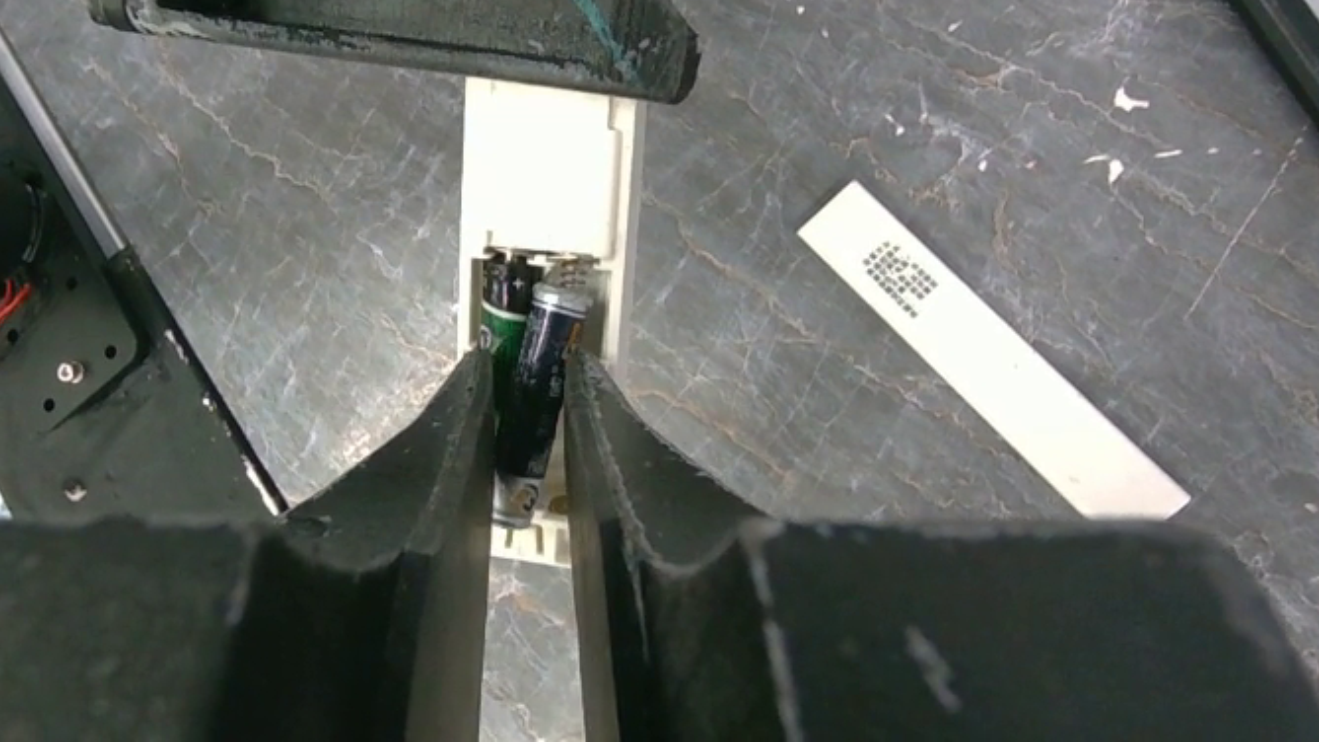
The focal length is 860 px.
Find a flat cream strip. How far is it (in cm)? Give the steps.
Pixel: (990, 352)
Endpoints: (963, 398), (1020, 337)
Size in the image = √((1020 - 963)² + (398 - 337)²) = 83 px
True size ≈ 2.8 cm
Depth = focal length × true size / size in the image = 860 × 2.8 / 83 = 29.0 cm
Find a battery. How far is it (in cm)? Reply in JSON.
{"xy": [541, 358], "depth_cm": 14.7}
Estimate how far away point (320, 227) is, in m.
0.37
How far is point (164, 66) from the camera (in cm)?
40.4
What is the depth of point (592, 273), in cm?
14.6
